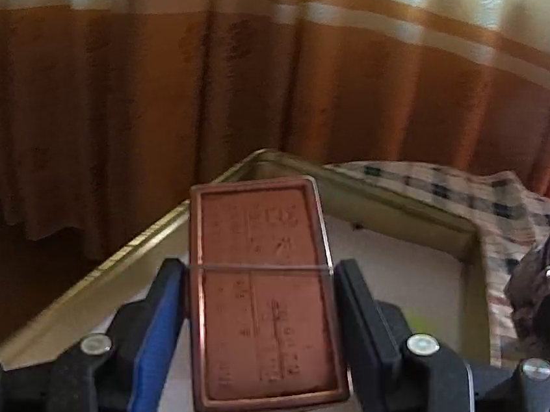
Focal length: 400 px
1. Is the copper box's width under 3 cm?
No
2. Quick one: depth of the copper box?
Approximately 10.2 cm.
